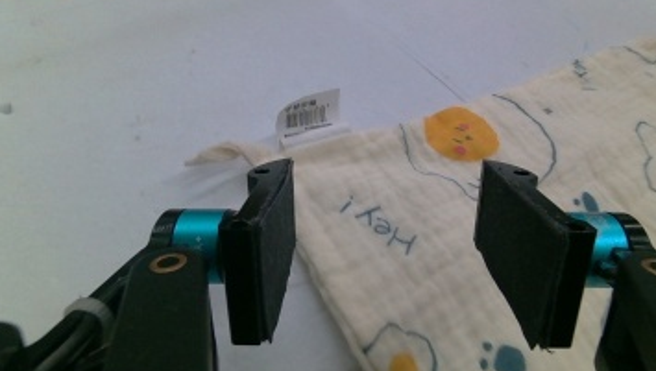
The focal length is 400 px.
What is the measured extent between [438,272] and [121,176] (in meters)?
0.13

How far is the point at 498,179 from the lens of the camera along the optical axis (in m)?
0.09

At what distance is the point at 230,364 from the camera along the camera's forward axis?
12.7 centimetres

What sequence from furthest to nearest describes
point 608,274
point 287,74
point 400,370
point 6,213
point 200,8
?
point 200,8 → point 287,74 → point 6,213 → point 400,370 → point 608,274

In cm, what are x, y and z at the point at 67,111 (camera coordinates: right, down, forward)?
(-11.5, -3.3, 18.1)

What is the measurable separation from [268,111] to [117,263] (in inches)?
3.58

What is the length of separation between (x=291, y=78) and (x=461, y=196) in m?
0.10

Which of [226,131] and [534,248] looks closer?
[534,248]

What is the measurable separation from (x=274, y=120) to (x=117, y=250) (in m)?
0.09

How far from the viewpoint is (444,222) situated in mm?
164

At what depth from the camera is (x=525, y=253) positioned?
80 mm

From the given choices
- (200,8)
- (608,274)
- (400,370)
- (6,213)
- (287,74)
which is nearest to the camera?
(608,274)

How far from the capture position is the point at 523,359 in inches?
5.33

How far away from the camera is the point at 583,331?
14.0 cm

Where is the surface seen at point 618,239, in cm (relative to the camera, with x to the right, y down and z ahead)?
(5.4, 1.0, 7.2)

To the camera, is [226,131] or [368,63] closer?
[226,131]

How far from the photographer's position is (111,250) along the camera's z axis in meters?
0.15

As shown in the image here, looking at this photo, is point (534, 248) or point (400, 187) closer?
point (534, 248)

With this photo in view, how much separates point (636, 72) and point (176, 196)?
0.920 feet

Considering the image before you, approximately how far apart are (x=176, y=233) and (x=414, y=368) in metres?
0.09

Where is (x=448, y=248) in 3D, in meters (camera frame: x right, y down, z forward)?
(0.048, 0.025, 0.158)

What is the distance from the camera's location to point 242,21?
0.23 meters

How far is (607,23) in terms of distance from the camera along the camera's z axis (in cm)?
27.7
